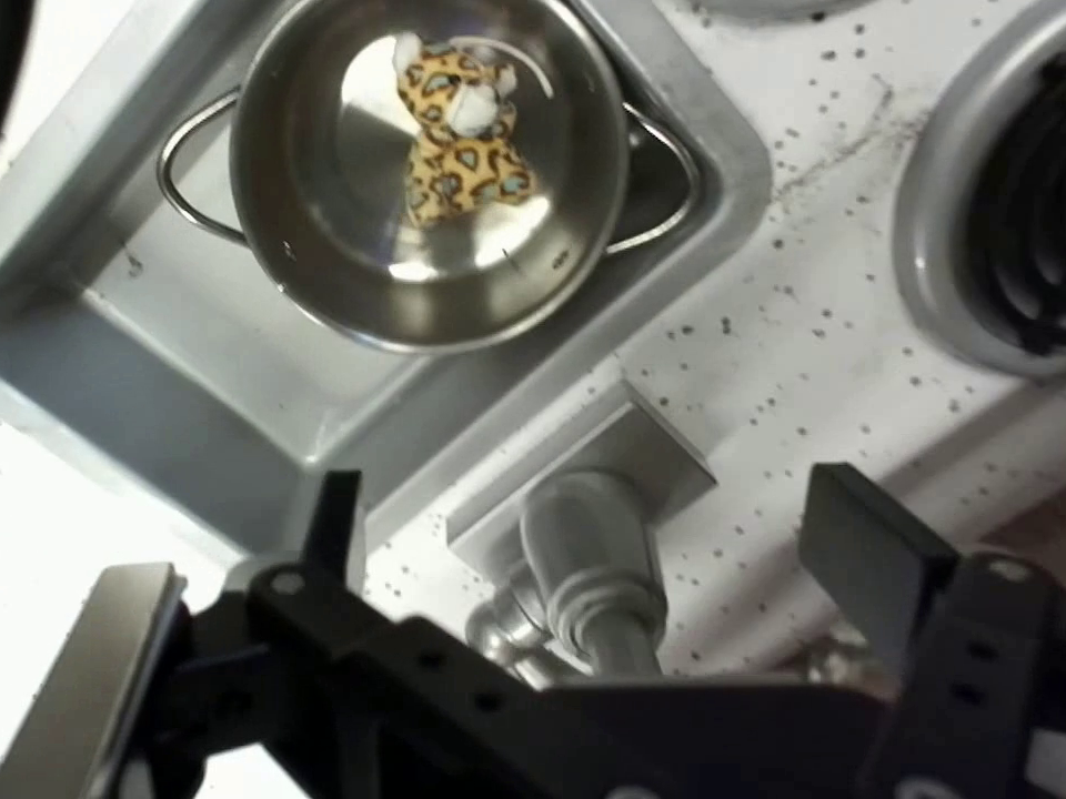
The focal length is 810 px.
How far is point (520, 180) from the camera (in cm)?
30.2
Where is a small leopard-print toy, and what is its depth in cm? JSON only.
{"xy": [469, 165], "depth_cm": 30.0}
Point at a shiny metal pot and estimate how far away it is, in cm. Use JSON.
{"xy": [429, 295], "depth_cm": 31.2}
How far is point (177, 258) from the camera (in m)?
0.33
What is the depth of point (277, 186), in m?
0.28
